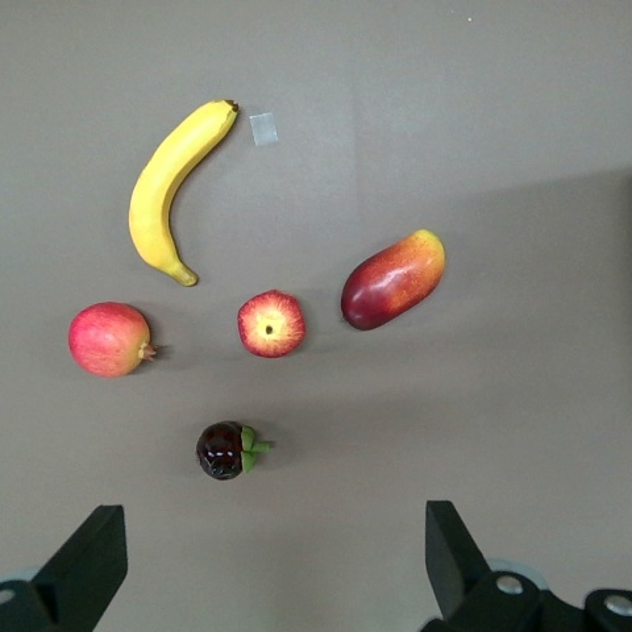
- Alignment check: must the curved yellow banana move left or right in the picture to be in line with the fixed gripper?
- Right.
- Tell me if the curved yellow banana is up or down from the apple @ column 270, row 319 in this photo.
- Up.
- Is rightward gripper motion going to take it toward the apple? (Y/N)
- N.
